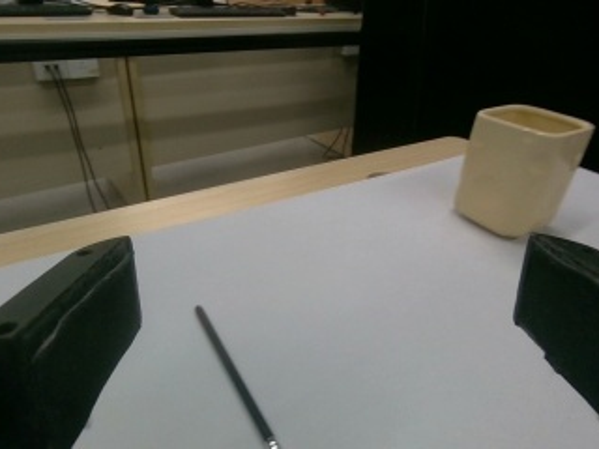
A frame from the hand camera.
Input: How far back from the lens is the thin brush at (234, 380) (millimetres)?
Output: 245 mm
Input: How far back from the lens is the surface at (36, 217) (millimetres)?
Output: 1369 mm
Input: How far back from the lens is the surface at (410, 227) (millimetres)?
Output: 413 mm
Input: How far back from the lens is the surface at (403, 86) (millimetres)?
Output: 1394 mm
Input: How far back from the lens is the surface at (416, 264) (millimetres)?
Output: 360 mm
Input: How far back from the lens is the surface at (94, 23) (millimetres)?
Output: 1076 mm
